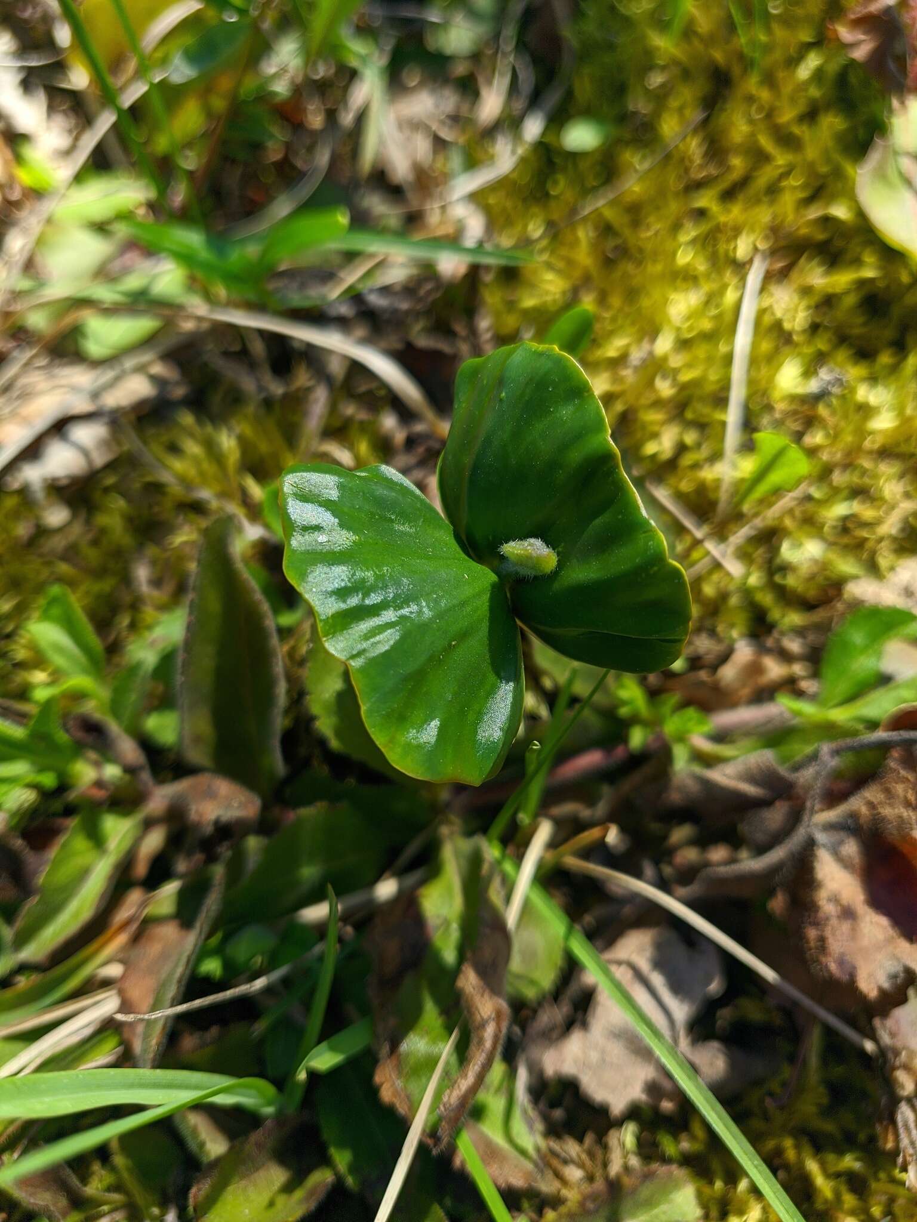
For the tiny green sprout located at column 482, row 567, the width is 4 cm.
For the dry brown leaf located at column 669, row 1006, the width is 3 cm.
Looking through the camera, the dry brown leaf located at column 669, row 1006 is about 14 cm away.
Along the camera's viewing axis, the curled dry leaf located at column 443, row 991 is 13 cm out.
